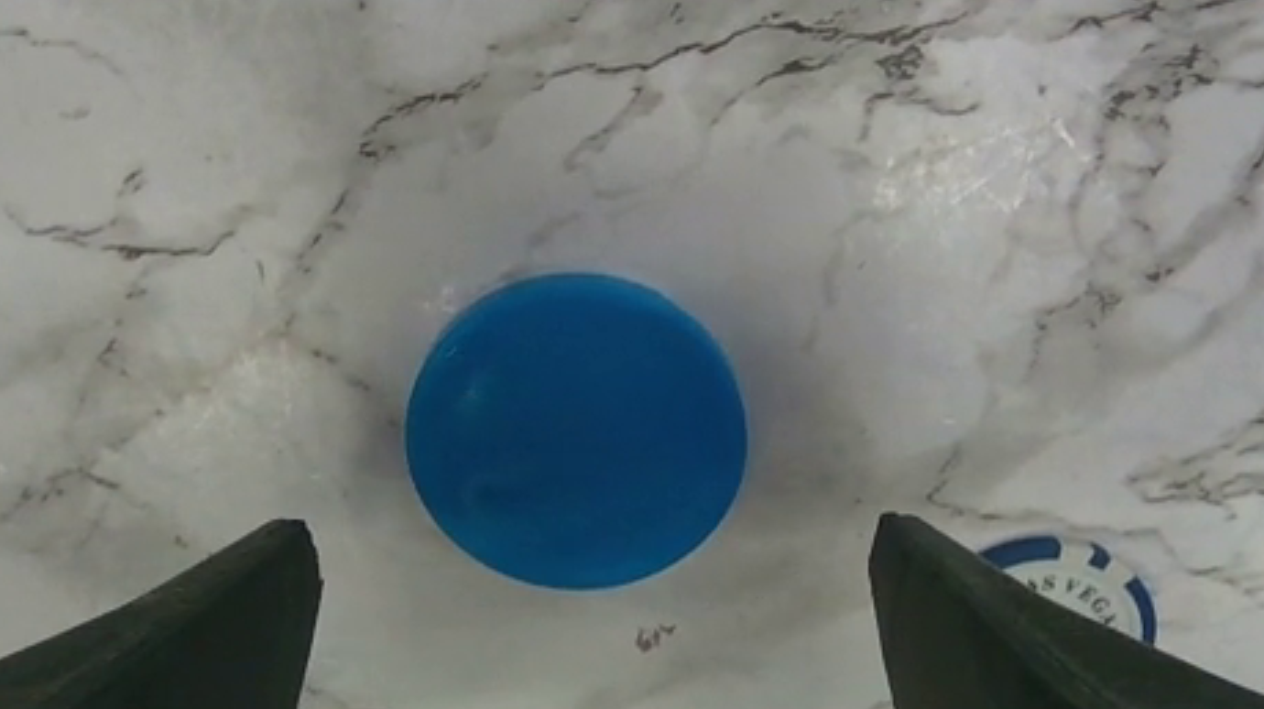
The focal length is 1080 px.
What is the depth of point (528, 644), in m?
0.179
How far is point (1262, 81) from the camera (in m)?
0.143
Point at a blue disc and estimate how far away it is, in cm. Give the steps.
Position in the image: (578, 413)
Endpoints: (408, 432), (746, 432)
Size in pixels = 746 - 408 = 338 px
Actual size ≈ 4.9 cm
Depth = focal length * actual size / size in pixels = 1080 * 4.9 / 338 = 15.7 cm
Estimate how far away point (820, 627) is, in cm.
17.9
